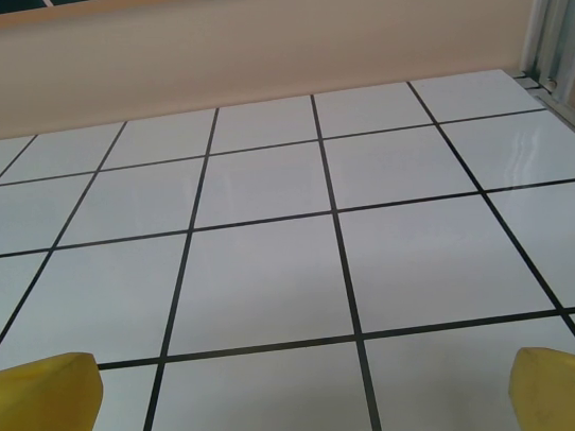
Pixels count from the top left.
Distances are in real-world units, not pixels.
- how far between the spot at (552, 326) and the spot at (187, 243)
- 213 mm.
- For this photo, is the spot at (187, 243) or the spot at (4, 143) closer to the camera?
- The spot at (187, 243).
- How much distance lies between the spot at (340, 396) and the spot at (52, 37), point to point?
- 452 mm.
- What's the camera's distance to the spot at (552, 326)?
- 194 mm.
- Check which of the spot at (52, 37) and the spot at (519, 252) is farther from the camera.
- The spot at (52, 37).
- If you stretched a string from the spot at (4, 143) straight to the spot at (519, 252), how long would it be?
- 493 mm.
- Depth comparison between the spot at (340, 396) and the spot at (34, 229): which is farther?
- The spot at (34, 229).
